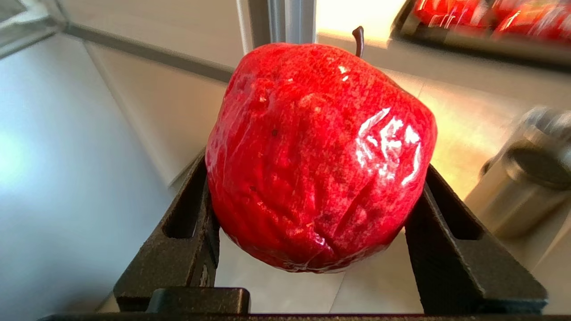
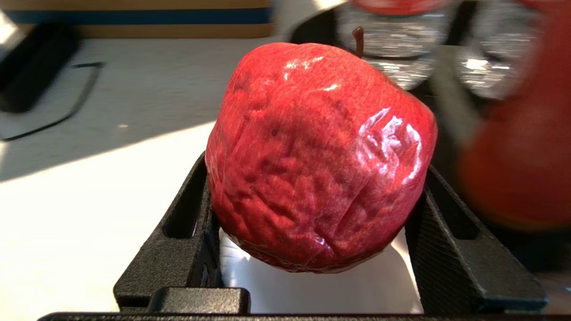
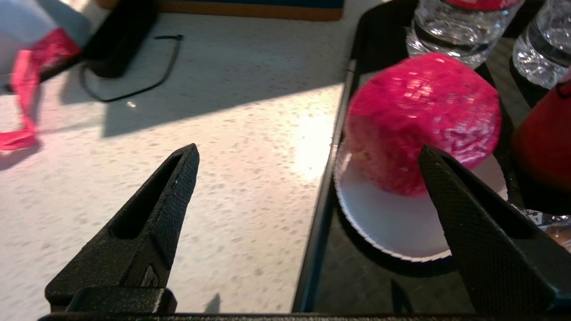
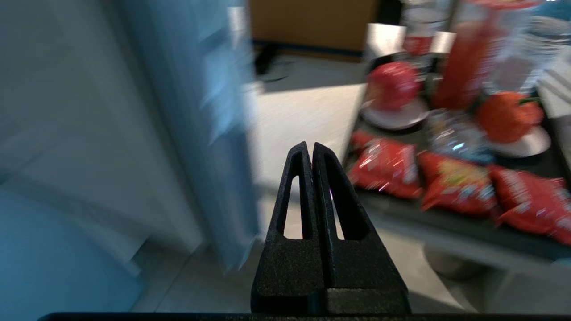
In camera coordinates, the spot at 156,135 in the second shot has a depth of 22 cm.
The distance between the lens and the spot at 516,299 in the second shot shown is 6 cm.
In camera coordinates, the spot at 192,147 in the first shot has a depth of 103 cm.
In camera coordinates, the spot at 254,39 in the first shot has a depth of 32 cm.
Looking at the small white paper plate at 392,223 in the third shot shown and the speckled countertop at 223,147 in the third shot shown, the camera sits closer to the small white paper plate.
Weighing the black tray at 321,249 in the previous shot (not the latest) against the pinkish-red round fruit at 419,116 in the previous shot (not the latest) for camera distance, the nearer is the pinkish-red round fruit.
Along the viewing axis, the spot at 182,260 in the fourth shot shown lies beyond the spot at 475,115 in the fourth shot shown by 74 cm.
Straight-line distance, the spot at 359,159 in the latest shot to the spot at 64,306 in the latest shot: 86 cm.
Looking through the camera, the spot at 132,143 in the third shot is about 24 cm away.
